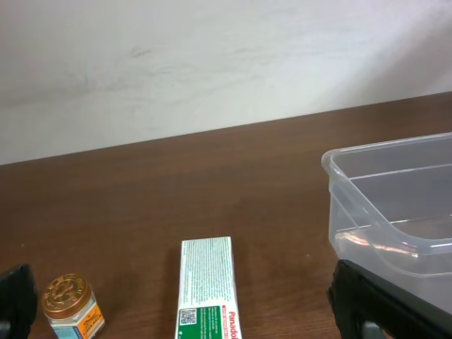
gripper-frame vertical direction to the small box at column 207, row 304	Down
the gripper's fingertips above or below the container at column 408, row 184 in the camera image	Below
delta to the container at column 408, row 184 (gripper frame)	Right: 22.4 centimetres, down: 7.5 centimetres, forward: 19.8 centimetres
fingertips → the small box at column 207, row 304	17.1 centimetres
